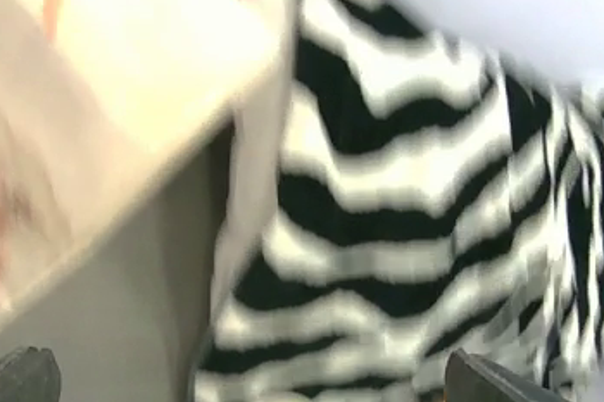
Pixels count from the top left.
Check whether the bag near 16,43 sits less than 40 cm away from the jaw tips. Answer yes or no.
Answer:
yes
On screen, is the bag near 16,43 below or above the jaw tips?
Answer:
above
